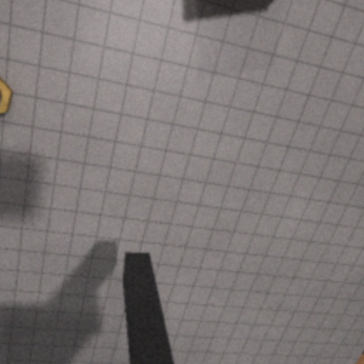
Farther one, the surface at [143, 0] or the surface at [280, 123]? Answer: The surface at [280, 123]
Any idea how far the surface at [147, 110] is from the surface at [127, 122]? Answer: 1.2cm
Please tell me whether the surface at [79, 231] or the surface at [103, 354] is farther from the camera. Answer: The surface at [103, 354]
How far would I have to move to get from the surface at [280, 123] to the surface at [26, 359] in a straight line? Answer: 21.5cm
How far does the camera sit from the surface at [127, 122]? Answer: 14.9cm
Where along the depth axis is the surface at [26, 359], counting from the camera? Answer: 17.0cm
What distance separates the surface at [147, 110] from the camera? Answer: 15.1cm
